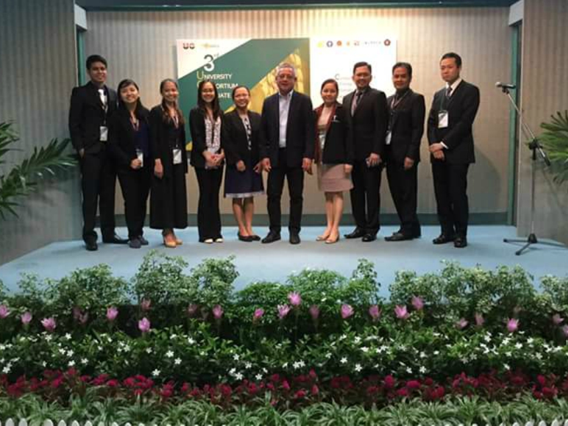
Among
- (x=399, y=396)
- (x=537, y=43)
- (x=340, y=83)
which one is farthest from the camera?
(x=340, y=83)

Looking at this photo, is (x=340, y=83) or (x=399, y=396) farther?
(x=340, y=83)

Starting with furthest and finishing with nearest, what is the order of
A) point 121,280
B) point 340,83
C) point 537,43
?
1. point 340,83
2. point 537,43
3. point 121,280

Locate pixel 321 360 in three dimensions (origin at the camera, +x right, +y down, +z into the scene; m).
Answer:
(0.18, 0.71, 3.27)

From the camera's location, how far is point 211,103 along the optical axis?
6.22 metres

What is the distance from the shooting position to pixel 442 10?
775cm

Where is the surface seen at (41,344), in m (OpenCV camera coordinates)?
(-1.21, 0.66, 3.35)

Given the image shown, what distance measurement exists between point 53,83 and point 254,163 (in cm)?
215

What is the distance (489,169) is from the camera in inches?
315

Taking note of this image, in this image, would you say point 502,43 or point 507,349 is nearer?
point 507,349

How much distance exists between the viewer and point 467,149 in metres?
6.06

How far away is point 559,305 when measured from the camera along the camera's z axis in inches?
139

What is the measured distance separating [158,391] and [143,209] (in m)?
3.57

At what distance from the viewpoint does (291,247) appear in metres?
6.15

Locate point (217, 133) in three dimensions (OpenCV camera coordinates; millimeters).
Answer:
(-609, -727, 6202)

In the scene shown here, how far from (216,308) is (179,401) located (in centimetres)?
60

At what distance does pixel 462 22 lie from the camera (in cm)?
775

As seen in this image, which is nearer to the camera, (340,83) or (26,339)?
(26,339)

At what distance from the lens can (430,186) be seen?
8.01 meters

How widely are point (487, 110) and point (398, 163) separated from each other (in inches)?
85.2

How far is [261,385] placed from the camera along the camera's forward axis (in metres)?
3.11

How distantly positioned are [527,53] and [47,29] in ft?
15.3

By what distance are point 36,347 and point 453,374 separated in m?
2.08
